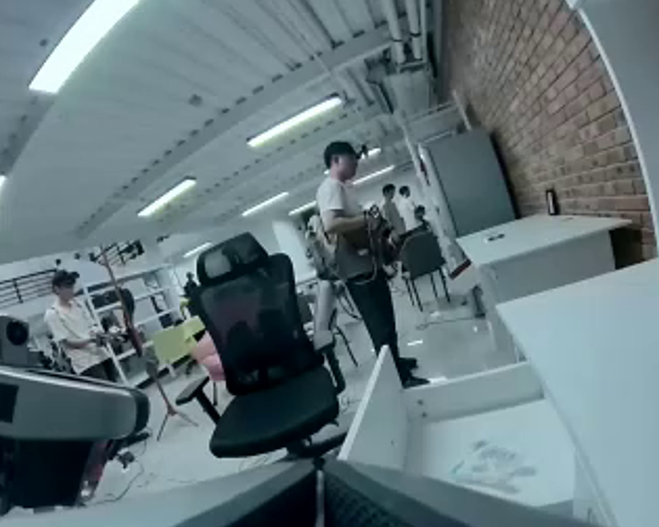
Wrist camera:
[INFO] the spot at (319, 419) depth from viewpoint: 1.02 m.
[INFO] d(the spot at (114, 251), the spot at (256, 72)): 3.59 m.
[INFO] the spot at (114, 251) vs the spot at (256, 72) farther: The spot at (114, 251).
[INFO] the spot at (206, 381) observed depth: 1.18 m.
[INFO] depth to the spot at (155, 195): 4.34 m.
